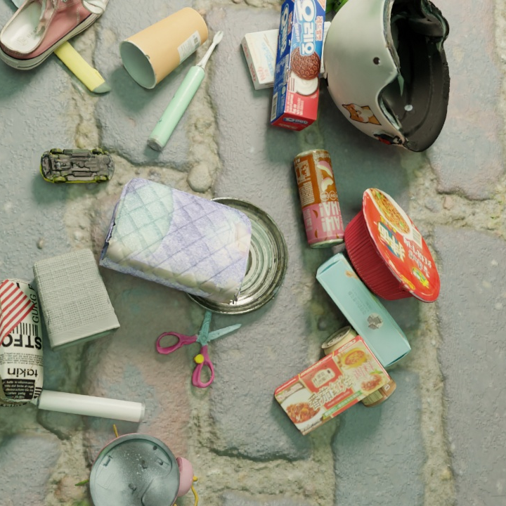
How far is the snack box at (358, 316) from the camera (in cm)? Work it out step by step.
Opposite edges: (325, 260), (401, 359)
Real size ≈ 18.7 cm
Size in the image = sqrt((401 - 325)^2 + (359 - 260)^2) = 125 px
Focal length ≈ 640 px
Depth = focal length * real size / size in the image = 640 * 18.7 / 125 = 95.7 cm
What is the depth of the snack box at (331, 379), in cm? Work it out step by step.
Opposite edges: (286, 415), (376, 357)
Real size ≈ 15.4 cm
Size in the image = sqrt((376 - 286)^2 + (415 - 357)^2) = 107 px
Depth = focal length * real size / size in the image = 640 * 15.4 / 107 = 92.1 cm
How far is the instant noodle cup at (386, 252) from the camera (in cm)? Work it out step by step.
Opposite edges: (363, 194), (436, 299)
Real size ≈ 19.4 cm
Size in the image = sqrt((436 - 363)^2 + (299 - 194)^2) = 128 px
Depth = focal length * real size / size in the image = 640 * 19.4 / 128 = 97.0 cm
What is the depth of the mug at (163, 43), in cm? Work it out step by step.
Opposite edges: (128, 73), (197, 11)
Real size ≈ 13.8 cm
Size in the image = sqrt((197 - 128)^2 + (73 - 11)^2) = 93 px
Depth = focal length * real size / size in the image = 640 * 13.8 / 93 = 95.0 cm
